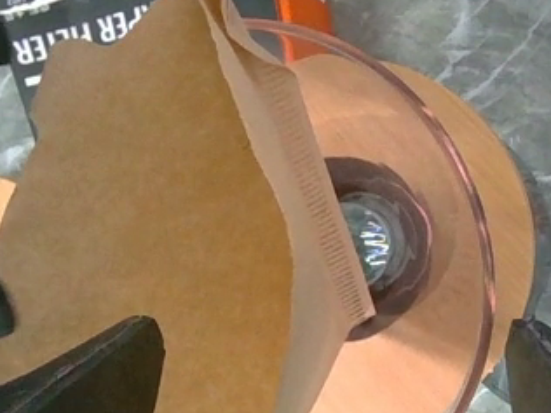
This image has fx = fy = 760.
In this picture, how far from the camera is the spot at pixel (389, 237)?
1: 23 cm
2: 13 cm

1

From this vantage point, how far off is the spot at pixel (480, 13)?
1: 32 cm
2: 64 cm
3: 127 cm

1

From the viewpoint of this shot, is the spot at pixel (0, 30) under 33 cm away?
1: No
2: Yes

2

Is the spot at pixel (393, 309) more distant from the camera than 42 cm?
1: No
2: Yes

1

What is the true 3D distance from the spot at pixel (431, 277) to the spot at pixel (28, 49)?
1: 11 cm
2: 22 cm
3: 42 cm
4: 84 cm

2

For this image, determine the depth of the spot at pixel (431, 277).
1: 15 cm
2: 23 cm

2

